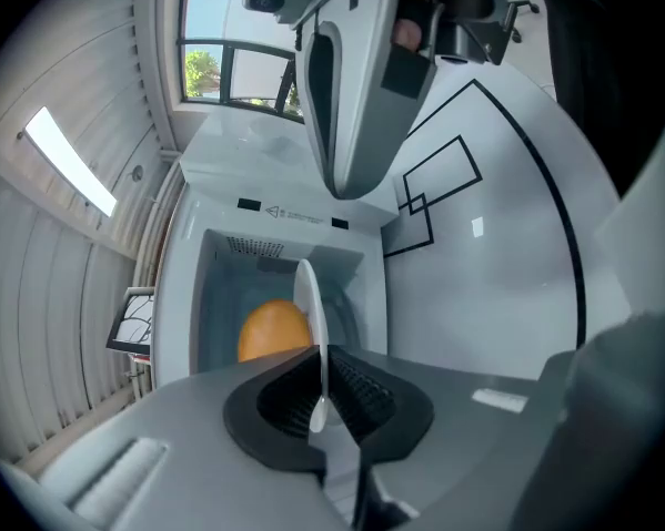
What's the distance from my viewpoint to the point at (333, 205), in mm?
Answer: 179 mm.
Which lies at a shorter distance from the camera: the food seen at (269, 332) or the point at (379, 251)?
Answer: The food seen at (269, 332).
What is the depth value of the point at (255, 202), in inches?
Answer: 6.2 in.
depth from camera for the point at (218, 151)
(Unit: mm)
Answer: 117 mm.
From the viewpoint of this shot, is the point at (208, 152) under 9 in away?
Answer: Yes.
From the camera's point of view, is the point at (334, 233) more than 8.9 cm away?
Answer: Yes.
